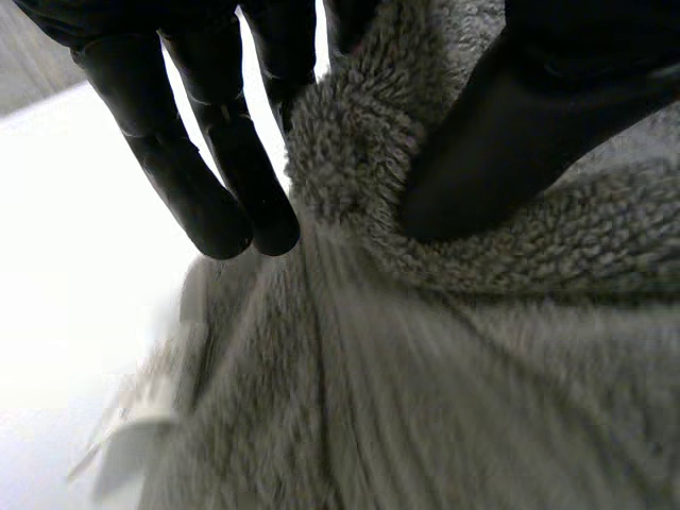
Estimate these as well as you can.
**Question:** distance from the spot at (72, 166) to the spot at (61, 182)? (in m)
**Answer:** Estimated: 0.027 m.

**Question:** In this picture, how far from the camera is the spot at (61, 182)? (in m)
**Answer:** Depth: 0.380 m.

**Question:** how far away is the spot at (69, 165) from the camera in this shot
(in m)
**Answer:** Close to 0.402 m.

**Question:** depth from camera for the spot at (72, 166)
(in m)
**Answer:** The depth is 0.399 m.

**Question:** Who is nearer to the camera, the spot at (94, 169) or the spot at (94, 113)?
**Answer:** The spot at (94, 169) is in front.

**Question:** Estimate the camera's range to the spot at (75, 190). (in m)
**Answer:** It's 0.364 m away.

**Question:** What's the camera depth reading for the spot at (28, 140)? (in m)
**Answer:** Close to 0.461 m.

